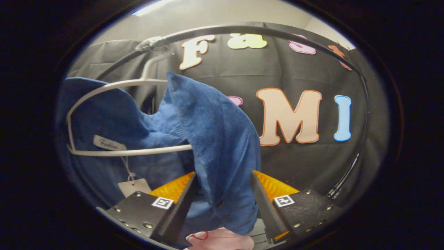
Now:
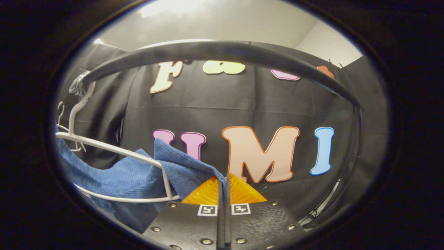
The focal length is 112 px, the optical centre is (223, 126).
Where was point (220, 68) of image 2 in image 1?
[245, 43]
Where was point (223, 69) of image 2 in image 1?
[248, 45]
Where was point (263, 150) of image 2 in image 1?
[293, 110]
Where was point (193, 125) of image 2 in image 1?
[228, 90]
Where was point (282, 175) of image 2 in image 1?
[310, 136]
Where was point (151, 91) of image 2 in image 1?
[181, 68]
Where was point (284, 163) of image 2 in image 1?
[311, 124]
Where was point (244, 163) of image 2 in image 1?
[277, 121]
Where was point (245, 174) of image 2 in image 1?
[278, 133]
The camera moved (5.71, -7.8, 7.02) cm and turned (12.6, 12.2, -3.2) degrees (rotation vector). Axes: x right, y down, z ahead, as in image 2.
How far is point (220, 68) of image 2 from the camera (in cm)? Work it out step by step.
In image 1: (245, 43)
Lens distortion: too large to triangulate
Depth by eye ≈ 53.8 cm
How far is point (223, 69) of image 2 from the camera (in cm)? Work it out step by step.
In image 1: (248, 45)
Lens distortion: too large to triangulate
Depth by eye ≈ 53.4 cm
